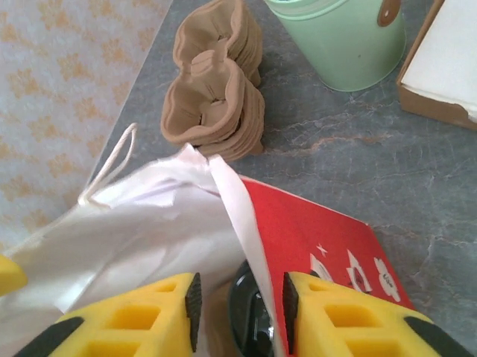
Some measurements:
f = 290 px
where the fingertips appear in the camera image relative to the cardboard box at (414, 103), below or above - below
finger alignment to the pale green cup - 107 millimetres to the right, 58 millimetres up
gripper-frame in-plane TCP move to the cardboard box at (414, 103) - 167 millimetres to the right, 13 millimetres up
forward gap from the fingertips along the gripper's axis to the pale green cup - 237 millimetres
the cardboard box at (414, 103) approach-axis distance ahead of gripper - 214 millimetres
